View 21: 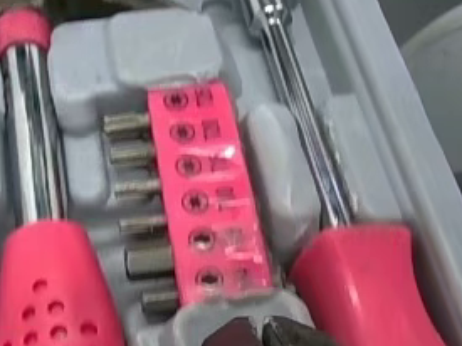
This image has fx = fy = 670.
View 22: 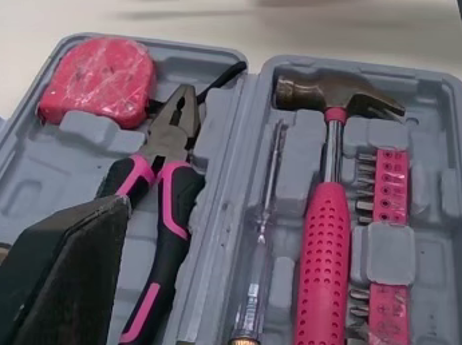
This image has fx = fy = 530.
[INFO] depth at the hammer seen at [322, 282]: 22.5 cm
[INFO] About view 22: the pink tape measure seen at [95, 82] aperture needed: 5.8 cm
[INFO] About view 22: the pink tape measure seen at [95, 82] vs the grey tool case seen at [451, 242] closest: The grey tool case
